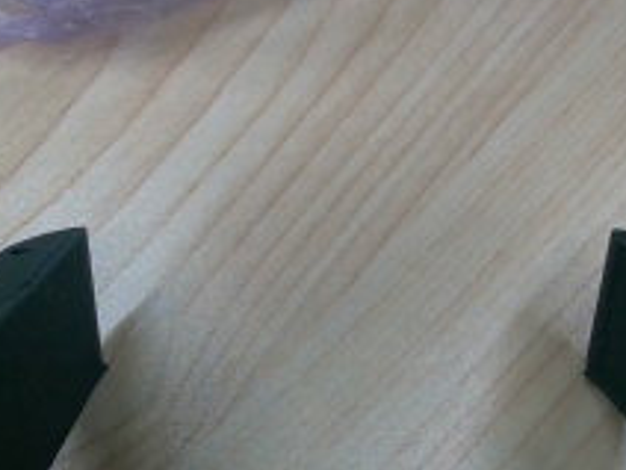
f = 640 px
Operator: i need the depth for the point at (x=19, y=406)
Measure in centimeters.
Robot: About 7.0 cm.
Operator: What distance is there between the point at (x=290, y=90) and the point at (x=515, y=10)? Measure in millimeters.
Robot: About 53 mm.
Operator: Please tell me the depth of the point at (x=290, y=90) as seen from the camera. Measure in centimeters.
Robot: About 13.0 cm.
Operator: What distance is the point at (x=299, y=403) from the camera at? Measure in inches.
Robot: About 4.0 in.
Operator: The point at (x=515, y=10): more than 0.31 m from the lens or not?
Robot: No.
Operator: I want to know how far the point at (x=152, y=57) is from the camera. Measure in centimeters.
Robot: About 13.3 cm.
